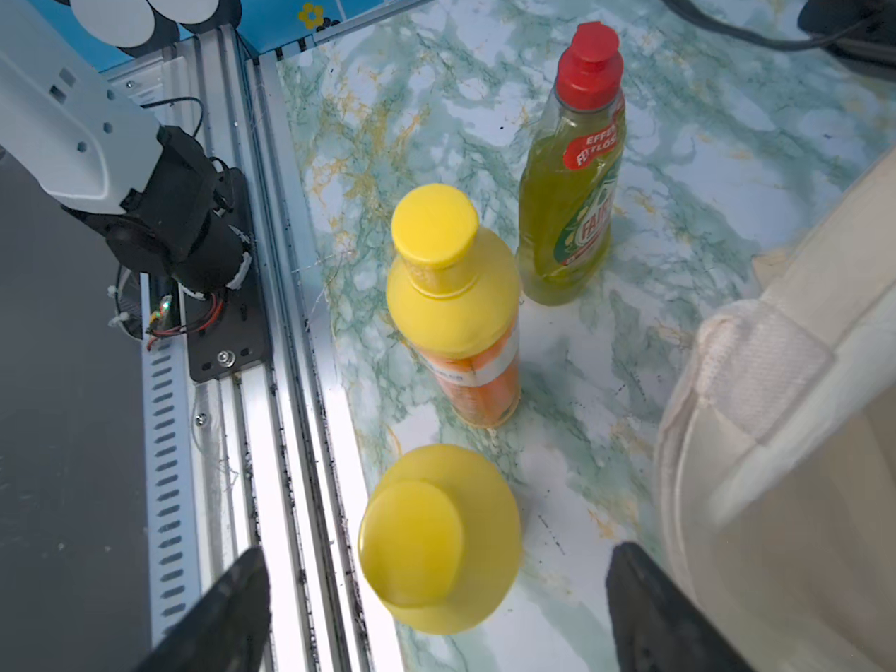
Which gripper-frame move puts the fingers right at the yellow-capped orange plastic bottle @ (454, 273), in m?
0.008m right; 0.026m up; 0.084m forward

